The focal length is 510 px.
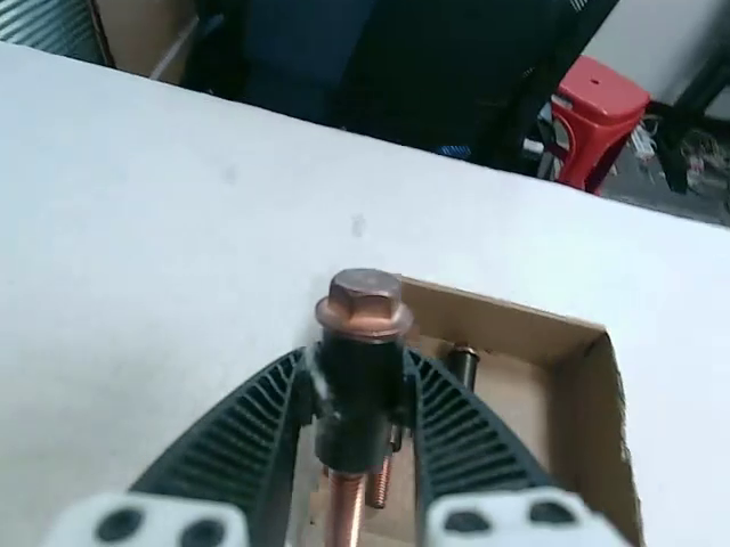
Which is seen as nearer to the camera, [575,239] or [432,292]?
[432,292]

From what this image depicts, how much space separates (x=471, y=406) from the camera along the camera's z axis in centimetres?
10.7

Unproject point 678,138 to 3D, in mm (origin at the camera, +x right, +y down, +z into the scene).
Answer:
(1321, -592, 2254)

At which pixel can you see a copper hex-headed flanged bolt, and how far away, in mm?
(362,302), 112 mm

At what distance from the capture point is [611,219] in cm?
48.8

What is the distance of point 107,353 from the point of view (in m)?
0.305

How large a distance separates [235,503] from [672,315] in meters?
0.428

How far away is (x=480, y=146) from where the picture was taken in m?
0.824

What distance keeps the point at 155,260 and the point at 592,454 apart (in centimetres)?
30.8

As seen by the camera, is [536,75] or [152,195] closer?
[152,195]

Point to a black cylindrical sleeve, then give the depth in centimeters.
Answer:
(355, 392), 11.8 centimeters

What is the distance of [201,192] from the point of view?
408mm

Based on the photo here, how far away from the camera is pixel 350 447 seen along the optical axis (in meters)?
0.124

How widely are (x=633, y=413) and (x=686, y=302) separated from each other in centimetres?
13.8

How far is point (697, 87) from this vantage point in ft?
6.788

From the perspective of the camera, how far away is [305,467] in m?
0.285

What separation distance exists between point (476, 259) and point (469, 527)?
351 mm

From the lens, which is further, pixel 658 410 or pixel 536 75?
pixel 536 75

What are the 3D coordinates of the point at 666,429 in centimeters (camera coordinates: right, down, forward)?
(19.6, 10.4, 34.7)
